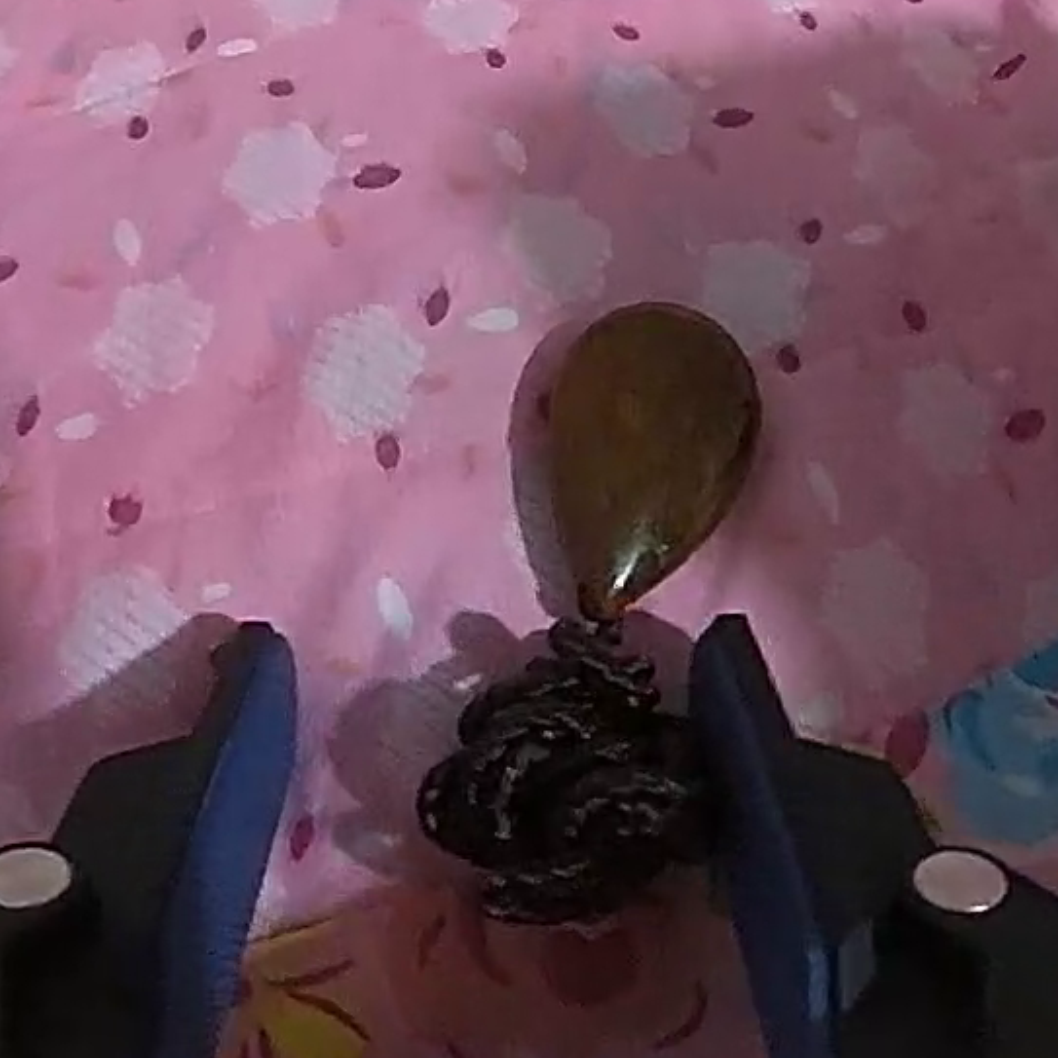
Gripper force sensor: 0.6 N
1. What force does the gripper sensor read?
The gripper force sensor reads 0.6 N.
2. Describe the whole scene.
A glossy brown teardrop-shaped pendant with a bundled dark cord lies on pink patterned fabric. Two black gripper jaws with blue inner pads sit on either side of the cord. The lighting is dim, with shadows across the fabric.
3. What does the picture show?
It shows a brown teardrop pendant on a coiled dark cord, lying on pink patterned fabric between two gripper jaws.
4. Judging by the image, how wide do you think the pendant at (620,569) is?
2.5 centimeters, roughly.
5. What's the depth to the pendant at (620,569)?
Looks like 13.0 centimeters.
